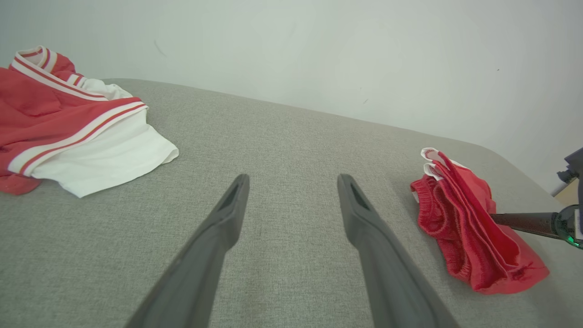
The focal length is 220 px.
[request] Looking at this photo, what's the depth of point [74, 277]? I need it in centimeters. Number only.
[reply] 15.4
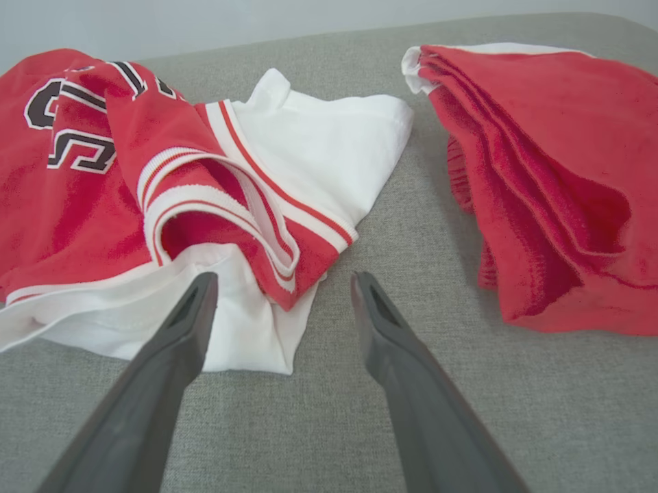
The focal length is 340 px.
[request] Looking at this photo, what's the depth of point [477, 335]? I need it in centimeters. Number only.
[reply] 15.6
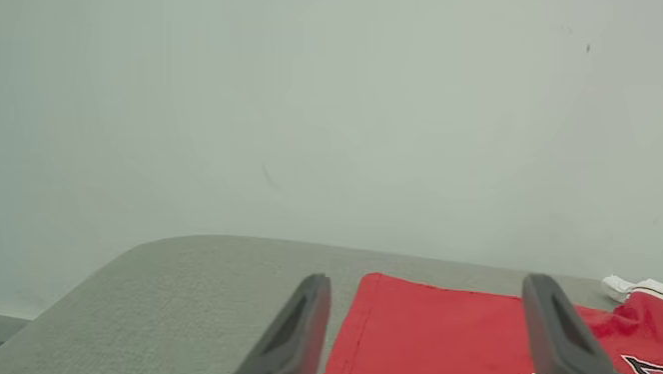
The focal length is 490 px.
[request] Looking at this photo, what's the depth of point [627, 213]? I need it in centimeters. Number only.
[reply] 60.2
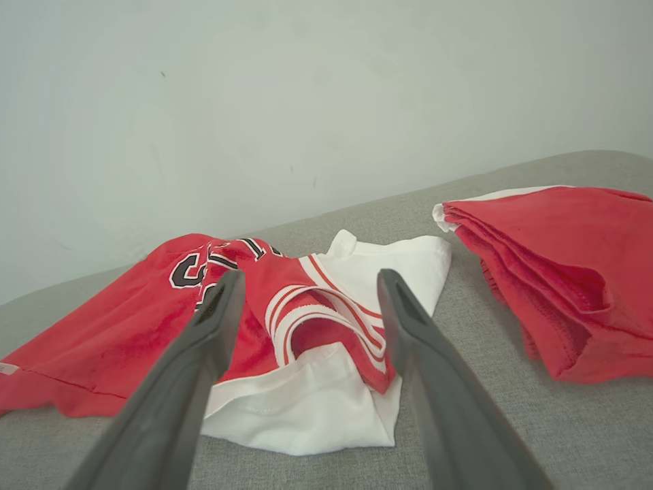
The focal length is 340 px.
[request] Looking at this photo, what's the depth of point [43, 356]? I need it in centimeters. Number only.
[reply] 28.9
